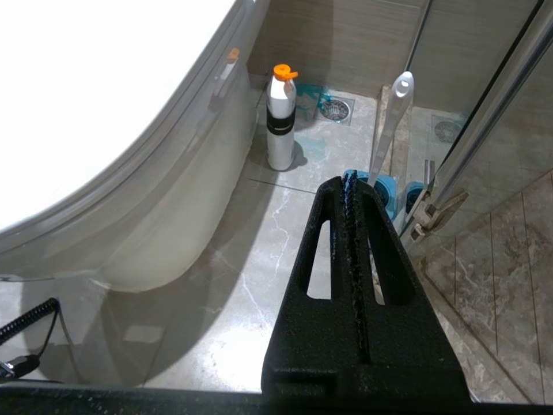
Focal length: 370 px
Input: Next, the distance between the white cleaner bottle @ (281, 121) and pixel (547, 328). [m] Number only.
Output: 0.622
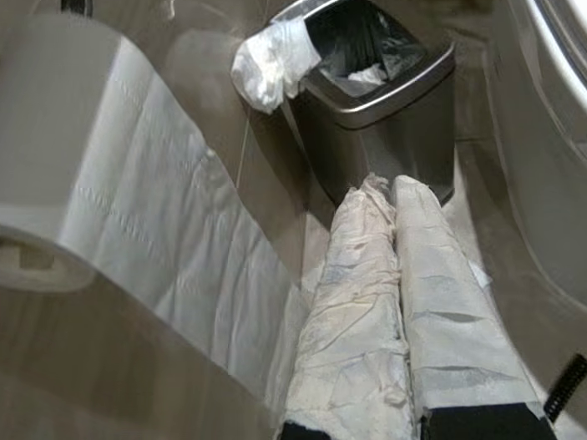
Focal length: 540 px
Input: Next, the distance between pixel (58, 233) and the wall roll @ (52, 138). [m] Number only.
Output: 0.036
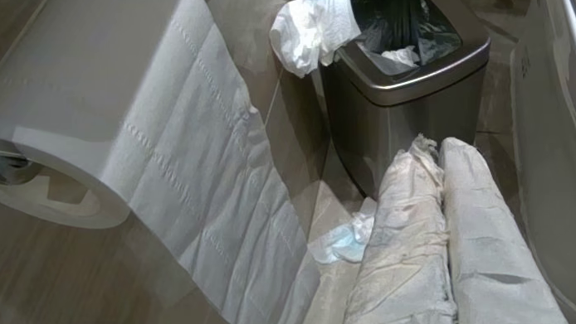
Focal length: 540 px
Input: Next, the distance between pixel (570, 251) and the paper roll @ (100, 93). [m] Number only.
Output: 0.598
